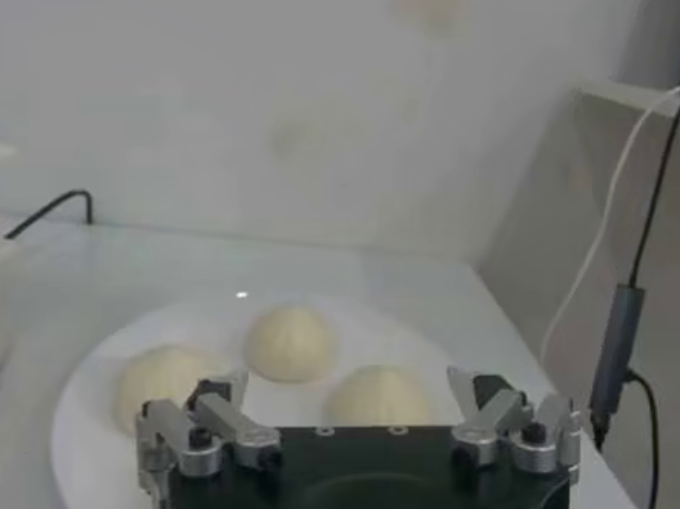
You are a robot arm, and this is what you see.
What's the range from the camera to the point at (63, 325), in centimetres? 47.0
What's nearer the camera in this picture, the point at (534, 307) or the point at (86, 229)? point at (86, 229)
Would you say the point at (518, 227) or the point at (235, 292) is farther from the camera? point at (518, 227)
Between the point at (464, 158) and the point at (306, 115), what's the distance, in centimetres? 21.4
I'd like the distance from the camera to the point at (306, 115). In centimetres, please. 62.9
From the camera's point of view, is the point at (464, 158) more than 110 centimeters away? No
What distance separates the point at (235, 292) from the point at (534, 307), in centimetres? 45.6
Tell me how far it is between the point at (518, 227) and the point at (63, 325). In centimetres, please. 57.7
